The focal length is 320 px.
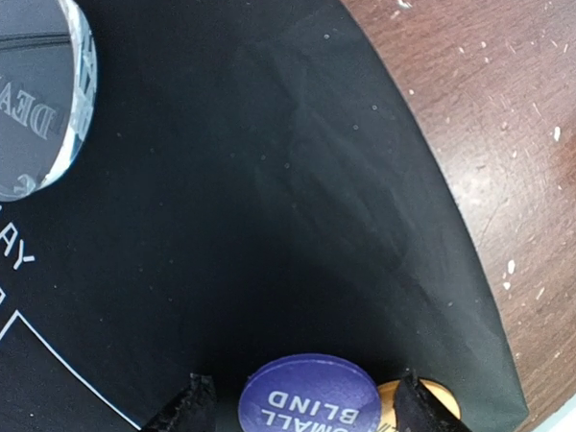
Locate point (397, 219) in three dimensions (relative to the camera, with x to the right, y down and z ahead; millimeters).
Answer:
(29, 1, 82)

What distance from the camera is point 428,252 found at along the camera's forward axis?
3.39 inches

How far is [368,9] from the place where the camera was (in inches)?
2.86

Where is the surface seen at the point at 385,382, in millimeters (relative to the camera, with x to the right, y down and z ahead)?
(32, 55, 94)

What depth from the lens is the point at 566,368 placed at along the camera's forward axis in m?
0.108

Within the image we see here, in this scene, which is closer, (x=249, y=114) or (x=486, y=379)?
(x=249, y=114)

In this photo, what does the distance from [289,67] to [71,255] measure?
7.6cm

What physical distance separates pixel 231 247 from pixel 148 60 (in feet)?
0.169

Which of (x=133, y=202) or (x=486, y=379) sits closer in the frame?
(x=133, y=202)

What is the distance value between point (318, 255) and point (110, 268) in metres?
0.056

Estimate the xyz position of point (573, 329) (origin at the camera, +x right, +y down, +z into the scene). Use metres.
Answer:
(0.133, 0.052, 0.102)

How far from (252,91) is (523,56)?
0.087 m

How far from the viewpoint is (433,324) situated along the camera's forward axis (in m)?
0.091

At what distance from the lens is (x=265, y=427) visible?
81 millimetres

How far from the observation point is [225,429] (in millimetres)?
95

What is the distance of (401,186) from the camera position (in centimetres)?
8.1

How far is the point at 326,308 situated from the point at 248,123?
53 millimetres

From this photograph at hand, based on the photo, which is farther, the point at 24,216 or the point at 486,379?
the point at 486,379

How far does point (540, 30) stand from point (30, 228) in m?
0.174

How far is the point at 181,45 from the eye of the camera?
6.8 cm

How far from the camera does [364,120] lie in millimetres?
76
